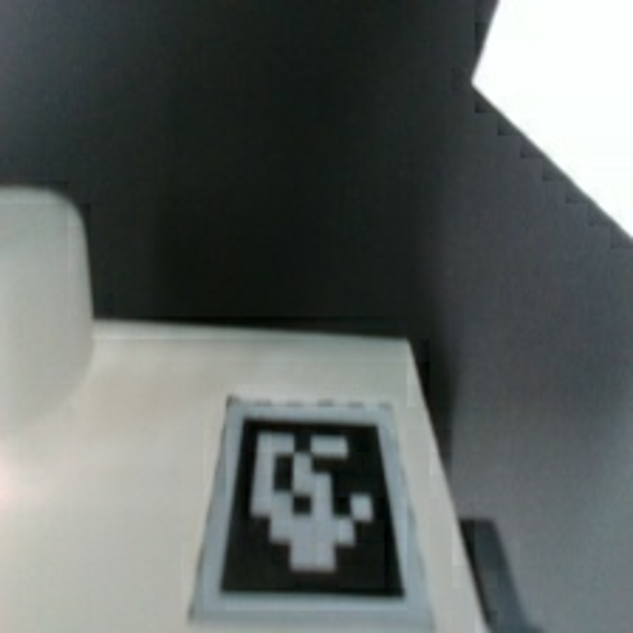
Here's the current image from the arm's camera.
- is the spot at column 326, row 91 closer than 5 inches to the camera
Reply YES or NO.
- YES
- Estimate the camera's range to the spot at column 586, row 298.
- About 3.2 inches from the camera.
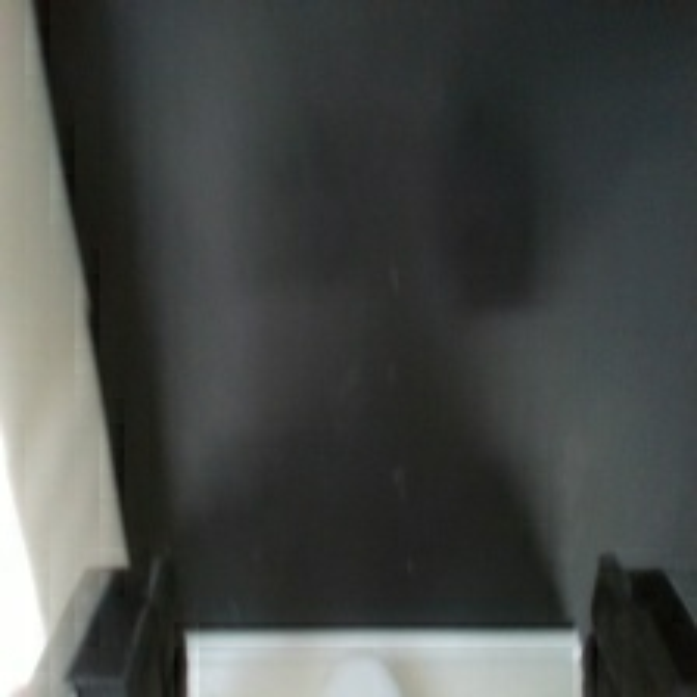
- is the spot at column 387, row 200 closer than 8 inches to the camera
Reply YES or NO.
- YES
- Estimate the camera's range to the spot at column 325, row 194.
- About 3.8 inches from the camera.
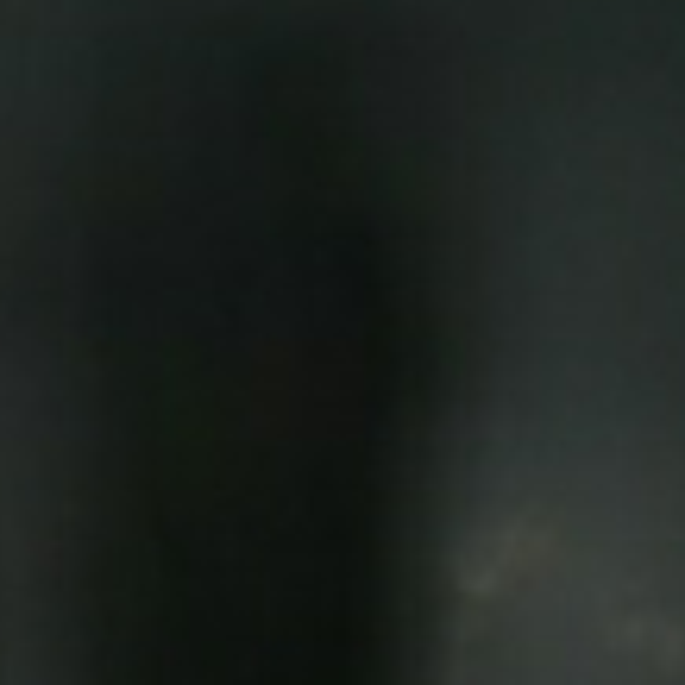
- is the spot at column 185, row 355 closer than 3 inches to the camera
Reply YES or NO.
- NO
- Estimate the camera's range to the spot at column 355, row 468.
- About 6.7 inches from the camera.
